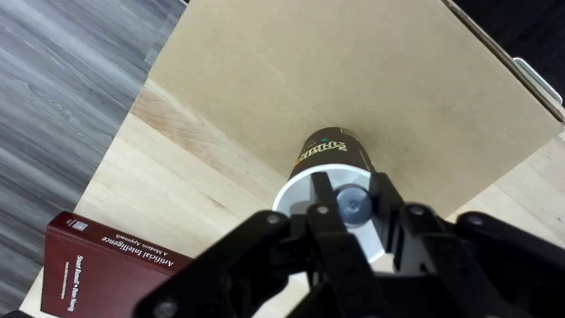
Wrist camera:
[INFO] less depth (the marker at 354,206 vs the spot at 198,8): The marker at 354,206.
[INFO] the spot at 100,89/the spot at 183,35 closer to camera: The spot at 183,35.
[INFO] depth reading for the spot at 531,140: 31.1 centimetres.
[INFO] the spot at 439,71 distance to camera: 29.3 centimetres.
